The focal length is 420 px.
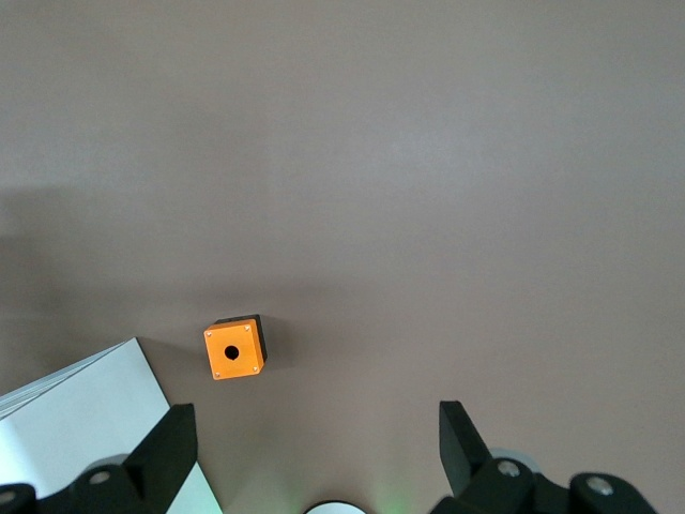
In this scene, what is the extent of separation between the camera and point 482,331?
0.66 meters

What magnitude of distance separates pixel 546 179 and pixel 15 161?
0.83 metres

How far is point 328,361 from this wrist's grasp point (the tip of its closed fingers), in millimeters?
523

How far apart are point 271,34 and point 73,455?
0.61 metres

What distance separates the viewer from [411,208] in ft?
2.10

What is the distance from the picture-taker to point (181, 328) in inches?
26.52

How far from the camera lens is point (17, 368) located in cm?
68.8

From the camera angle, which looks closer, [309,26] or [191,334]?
[309,26]

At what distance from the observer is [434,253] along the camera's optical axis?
0.65m

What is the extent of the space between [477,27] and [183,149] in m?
0.48

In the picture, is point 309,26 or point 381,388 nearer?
point 309,26

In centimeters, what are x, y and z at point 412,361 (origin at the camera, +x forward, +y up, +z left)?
(67.1, -16.6, -10.9)

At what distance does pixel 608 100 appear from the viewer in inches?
24.08

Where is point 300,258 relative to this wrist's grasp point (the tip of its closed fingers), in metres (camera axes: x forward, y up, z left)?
(0.491, 0.060, 0.060)

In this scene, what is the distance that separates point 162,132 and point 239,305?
29.4 centimetres

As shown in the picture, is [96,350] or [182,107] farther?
[96,350]

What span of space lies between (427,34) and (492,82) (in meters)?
0.12

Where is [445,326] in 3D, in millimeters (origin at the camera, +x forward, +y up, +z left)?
(663, -108, -161)

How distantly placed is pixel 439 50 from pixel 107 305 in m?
0.66

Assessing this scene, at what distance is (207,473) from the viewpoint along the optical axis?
70.7 cm

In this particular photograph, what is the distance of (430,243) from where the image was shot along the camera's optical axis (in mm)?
646

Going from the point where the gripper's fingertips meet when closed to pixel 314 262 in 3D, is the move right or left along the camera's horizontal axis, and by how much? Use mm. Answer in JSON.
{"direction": "left", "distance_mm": 38}

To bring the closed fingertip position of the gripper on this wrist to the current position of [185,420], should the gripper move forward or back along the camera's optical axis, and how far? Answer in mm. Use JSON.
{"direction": "back", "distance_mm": 24}

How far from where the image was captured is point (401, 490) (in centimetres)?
70.2

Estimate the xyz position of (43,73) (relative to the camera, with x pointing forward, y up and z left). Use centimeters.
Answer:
(62.7, 28.3, 46.1)
